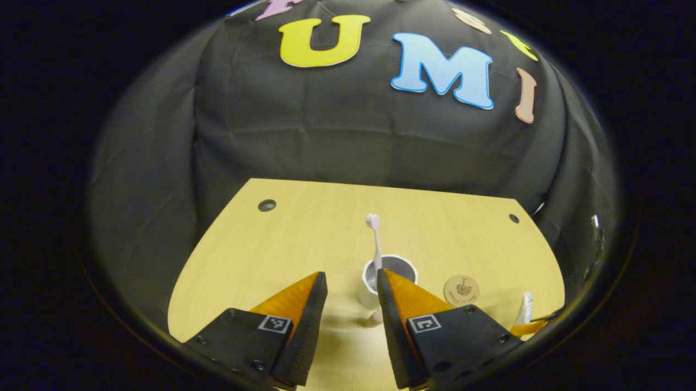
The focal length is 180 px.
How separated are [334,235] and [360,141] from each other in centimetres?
39.6

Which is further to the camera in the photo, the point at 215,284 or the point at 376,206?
the point at 376,206

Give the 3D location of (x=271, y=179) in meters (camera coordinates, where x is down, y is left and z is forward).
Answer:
(-0.075, 0.317, 0.683)

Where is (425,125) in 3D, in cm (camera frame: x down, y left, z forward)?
(-29.5, -28.5, 55.9)

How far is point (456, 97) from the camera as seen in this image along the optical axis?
0.48m

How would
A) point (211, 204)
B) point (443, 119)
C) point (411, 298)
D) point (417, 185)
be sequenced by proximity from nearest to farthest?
1. point (411, 298)
2. point (443, 119)
3. point (417, 185)
4. point (211, 204)

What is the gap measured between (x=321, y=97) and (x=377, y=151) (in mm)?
313

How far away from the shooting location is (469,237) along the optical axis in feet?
1.43

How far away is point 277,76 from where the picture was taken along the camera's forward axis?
49.2cm

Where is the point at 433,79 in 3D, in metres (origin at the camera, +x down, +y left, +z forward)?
(-0.487, -0.312, 0.453)

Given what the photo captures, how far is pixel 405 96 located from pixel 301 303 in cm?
67.8

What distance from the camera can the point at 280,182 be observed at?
66.9 cm

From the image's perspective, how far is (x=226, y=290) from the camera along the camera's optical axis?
269mm

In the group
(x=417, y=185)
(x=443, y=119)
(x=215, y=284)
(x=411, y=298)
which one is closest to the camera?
(x=411, y=298)

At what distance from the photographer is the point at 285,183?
66.3cm

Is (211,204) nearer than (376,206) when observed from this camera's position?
No

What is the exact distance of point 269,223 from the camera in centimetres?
46.9

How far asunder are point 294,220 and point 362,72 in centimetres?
60.3

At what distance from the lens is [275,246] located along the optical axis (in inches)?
15.82

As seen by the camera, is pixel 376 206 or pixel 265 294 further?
pixel 376 206

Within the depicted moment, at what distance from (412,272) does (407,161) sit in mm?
513

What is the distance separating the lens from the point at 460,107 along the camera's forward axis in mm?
495

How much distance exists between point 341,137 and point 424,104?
0.35 metres
